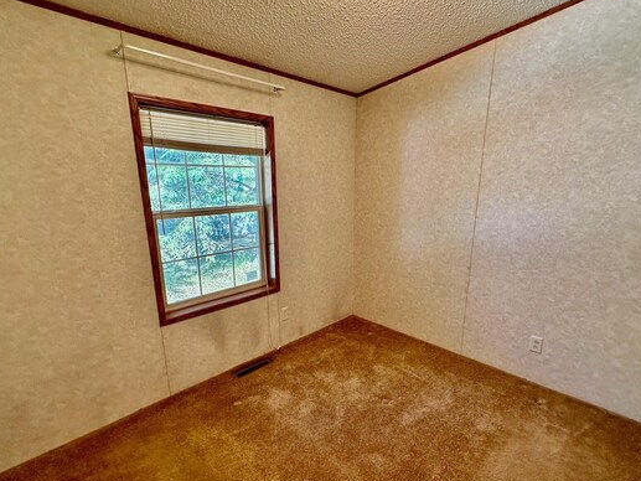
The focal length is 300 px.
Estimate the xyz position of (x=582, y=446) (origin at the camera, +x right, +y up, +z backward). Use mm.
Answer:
(1388, -1098, -1503)

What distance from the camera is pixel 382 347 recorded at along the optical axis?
2.58 meters

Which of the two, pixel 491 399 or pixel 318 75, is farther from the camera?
pixel 318 75

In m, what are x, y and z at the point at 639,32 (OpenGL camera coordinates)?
(1.60, 1.03, -1.55)

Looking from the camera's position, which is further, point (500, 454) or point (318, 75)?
point (318, 75)

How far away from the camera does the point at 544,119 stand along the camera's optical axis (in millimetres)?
1860

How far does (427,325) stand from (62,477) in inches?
99.4

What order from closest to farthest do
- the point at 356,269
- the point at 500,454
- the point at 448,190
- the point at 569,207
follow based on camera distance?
the point at 500,454, the point at 569,207, the point at 448,190, the point at 356,269

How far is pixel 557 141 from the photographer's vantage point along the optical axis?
1.82 m

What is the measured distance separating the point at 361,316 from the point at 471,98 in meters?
2.18

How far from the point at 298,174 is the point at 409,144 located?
0.97 meters

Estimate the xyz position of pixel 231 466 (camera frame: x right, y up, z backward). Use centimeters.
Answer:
(-45, -114, -146)

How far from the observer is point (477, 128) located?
2168 millimetres

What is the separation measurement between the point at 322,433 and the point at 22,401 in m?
1.55

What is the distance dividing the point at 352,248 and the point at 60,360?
7.82 ft

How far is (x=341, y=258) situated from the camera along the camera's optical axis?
3.05 meters

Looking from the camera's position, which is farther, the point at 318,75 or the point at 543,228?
the point at 318,75

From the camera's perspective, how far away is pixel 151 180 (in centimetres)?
190

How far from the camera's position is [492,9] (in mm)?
1730

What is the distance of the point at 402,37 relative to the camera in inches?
78.0

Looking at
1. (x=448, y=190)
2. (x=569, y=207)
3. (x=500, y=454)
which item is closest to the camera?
(x=500, y=454)

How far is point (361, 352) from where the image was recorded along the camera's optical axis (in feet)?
8.26

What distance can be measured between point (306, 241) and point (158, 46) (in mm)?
1631
